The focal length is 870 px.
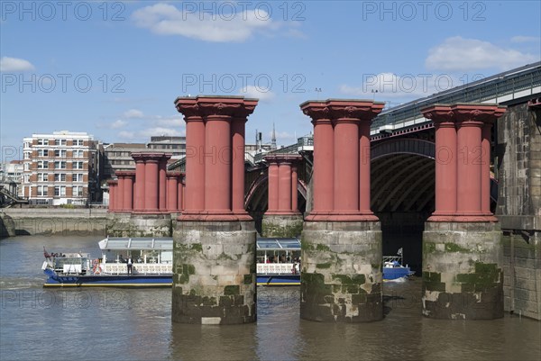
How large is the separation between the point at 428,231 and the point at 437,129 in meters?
5.85

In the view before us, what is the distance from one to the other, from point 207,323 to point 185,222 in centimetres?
519

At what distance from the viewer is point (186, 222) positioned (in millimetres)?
43844

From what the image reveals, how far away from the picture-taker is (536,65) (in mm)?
50219

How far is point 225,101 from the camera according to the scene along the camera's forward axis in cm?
4403

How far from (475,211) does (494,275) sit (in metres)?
3.59

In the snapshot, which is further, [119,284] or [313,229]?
[119,284]

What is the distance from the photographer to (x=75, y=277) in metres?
64.3

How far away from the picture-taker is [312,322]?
4491 centimetres

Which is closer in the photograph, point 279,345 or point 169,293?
point 279,345

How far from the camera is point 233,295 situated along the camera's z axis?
142ft

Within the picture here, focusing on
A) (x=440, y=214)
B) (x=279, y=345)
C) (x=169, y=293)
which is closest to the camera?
(x=279, y=345)

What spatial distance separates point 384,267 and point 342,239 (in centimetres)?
2574

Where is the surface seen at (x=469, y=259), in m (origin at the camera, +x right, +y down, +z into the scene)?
(10.68, 4.26, 46.47)

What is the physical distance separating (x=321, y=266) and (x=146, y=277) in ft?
76.7

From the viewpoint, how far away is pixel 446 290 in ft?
153

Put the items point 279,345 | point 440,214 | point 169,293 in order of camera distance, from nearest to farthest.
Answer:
1. point 279,345
2. point 440,214
3. point 169,293

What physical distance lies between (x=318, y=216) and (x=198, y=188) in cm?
650

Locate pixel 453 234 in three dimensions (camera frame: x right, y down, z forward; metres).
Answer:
(9.90, 2.93, 46.91)

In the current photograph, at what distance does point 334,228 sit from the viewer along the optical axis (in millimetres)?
44875

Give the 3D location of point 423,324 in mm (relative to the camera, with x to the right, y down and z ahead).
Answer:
(8123, 7668, 46000)

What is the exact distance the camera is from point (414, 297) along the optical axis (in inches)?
2301

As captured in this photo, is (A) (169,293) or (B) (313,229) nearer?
(B) (313,229)
